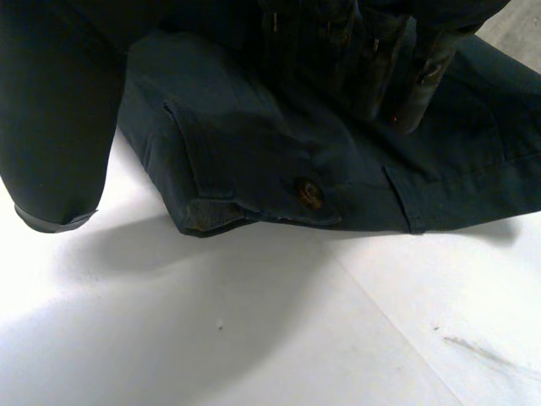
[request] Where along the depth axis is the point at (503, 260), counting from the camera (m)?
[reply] Estimated at 0.246 m.
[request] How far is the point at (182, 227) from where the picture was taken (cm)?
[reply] The depth is 14.5 cm.
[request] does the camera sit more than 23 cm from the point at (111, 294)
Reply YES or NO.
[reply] NO
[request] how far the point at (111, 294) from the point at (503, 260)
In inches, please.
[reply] Looks like 10.4 in.
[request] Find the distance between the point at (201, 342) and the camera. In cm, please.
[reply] The point at (201, 342) sits about 12.3 cm away.
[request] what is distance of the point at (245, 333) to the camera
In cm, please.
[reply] 13.1 cm from the camera.
